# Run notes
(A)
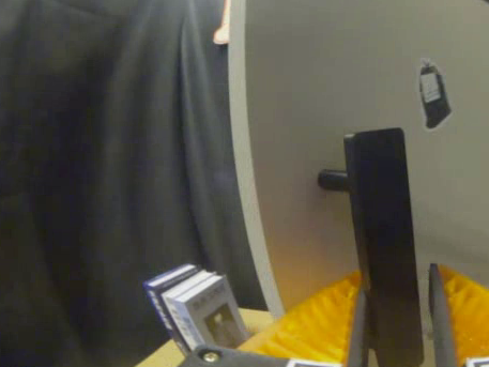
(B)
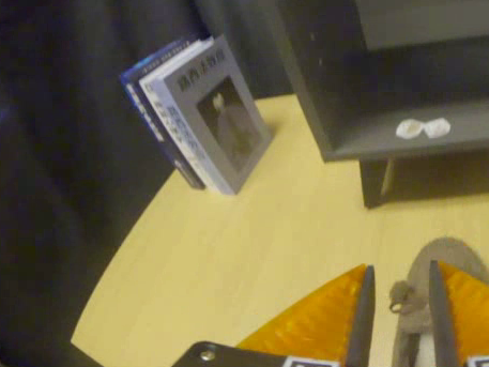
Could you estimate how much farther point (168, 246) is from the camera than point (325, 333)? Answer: Point (168, 246) is 0.464 m farther back.
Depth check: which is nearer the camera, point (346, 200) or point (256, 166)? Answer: Point (346, 200), by the look of it.
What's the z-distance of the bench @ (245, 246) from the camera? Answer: The camera is 0.491 m from the bench @ (245, 246).
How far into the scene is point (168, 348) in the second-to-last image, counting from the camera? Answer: Looks like 0.805 m.
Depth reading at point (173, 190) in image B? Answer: About 0.677 m.
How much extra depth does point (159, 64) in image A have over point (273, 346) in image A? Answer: Depth difference is 0.981 m.
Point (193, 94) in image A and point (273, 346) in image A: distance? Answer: Close to 1.080 m.
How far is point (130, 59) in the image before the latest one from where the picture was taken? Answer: The camera is 0.992 m from point (130, 59) in the image before the latest one.
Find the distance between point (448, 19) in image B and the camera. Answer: Depth: 0.431 m.
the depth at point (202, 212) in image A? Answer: I'd estimate 1.129 m.
